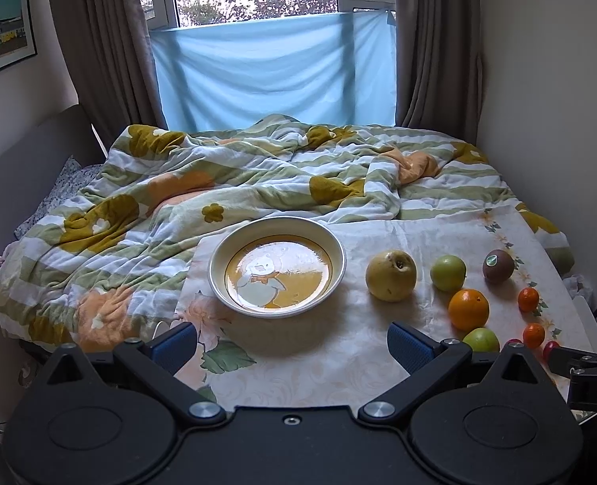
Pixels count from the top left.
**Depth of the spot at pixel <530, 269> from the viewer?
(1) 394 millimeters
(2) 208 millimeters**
1

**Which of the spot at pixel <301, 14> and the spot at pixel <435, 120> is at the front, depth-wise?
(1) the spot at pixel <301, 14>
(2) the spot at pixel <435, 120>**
1

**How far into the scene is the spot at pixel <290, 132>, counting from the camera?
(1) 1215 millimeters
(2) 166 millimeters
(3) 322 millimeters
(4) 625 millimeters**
1

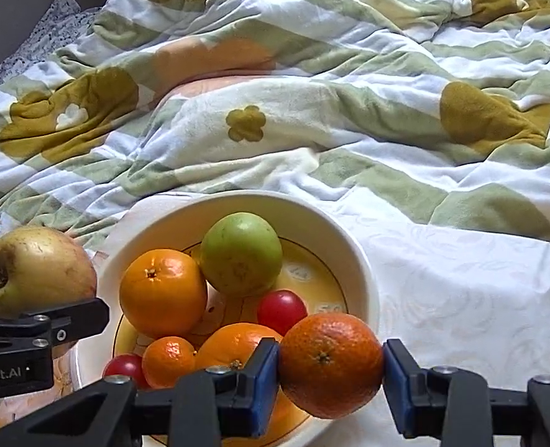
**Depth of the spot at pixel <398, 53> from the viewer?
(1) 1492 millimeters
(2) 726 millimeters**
2

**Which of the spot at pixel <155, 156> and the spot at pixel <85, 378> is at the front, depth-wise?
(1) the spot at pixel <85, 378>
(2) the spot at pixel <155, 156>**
1

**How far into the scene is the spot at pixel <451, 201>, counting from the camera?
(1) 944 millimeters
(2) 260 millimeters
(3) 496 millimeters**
3

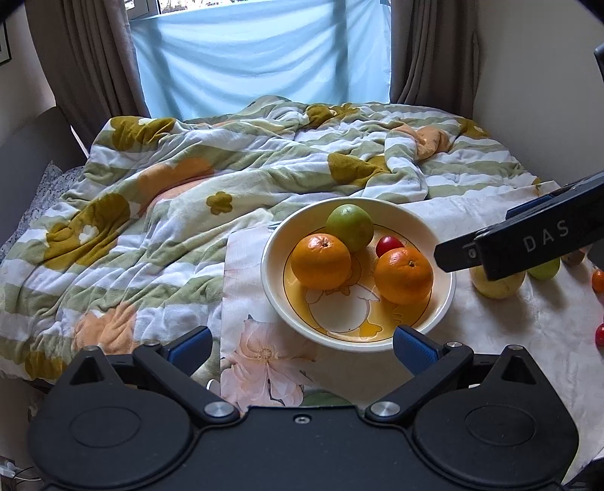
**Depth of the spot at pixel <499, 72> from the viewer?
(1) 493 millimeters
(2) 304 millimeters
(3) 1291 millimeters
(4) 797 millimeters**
4

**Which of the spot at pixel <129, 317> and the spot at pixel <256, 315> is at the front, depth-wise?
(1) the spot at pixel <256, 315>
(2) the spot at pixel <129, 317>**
1

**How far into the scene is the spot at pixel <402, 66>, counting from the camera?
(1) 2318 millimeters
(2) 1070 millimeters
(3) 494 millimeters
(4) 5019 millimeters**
2

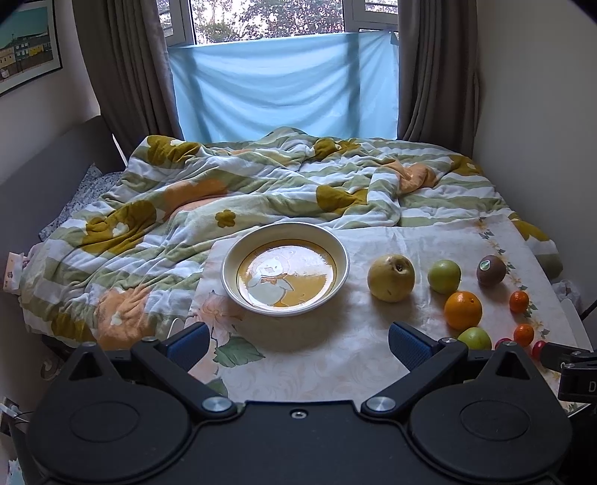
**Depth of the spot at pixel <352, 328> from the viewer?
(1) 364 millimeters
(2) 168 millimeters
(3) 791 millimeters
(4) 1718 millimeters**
1

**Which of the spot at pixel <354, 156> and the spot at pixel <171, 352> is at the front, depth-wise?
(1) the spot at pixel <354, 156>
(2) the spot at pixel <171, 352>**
2

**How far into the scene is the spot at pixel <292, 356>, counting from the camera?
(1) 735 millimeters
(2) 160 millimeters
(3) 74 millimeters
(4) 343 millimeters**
4

